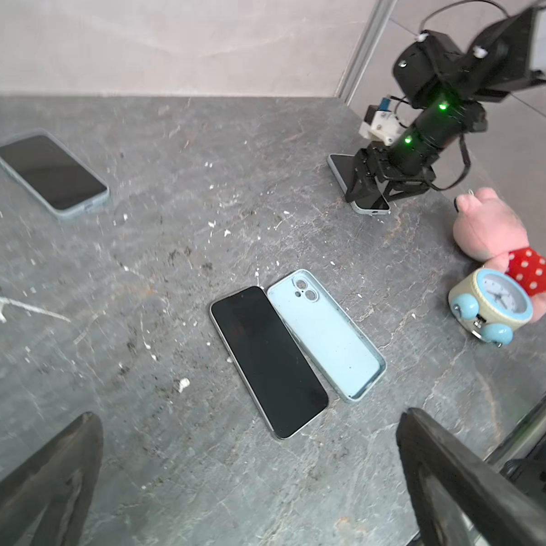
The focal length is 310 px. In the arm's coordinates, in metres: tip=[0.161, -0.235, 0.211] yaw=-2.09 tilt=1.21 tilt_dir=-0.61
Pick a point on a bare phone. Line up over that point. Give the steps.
Bare phone: pixel (269, 361)
Spot straight below the gripper: (183, 509)
Error right in the picture ≈ 0.071 m
Error up in the picture ≈ 0.115 m
Picture right, in the arm's axes = (cos(yaw), sin(yaw)) = (cos(-2.09), sin(-2.09)) = (-0.496, -0.868)
Picture up, in the arm's axes = (-sin(yaw), cos(yaw)) = (0.868, -0.496)
Move = error right × picture right + error up × picture up = 0.071 × (-0.496, -0.868) + 0.115 × (0.868, -0.496) = (0.065, -0.119) m
Target = tip + move = (0.161, -0.235) + (0.065, -0.119) = (0.226, -0.354) m
Distance to move = √(0.065² + (-0.119)²) = 0.136 m
Lined up already (within 0.02 m)? 0.136 ≥ 0.02, so no
